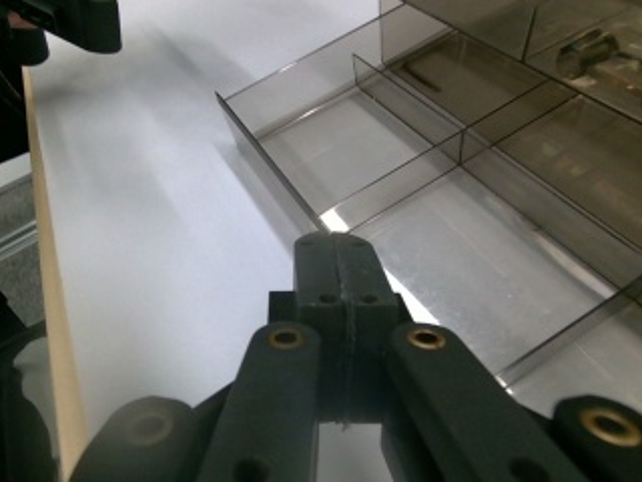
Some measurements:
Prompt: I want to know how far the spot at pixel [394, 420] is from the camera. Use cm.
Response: 7.1

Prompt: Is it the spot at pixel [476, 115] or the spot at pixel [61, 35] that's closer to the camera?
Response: spot at pixel [61, 35]

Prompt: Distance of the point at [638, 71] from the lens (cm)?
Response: 11.8

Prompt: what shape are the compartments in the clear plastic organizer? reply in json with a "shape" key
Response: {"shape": "rectangular"}

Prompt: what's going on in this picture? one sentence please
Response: a black robot gripper is held over a white table next to a clear plastic organizer with divided compartments.

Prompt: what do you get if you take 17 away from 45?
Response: it's 28

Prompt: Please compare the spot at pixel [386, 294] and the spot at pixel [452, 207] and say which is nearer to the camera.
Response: spot at pixel [386, 294]

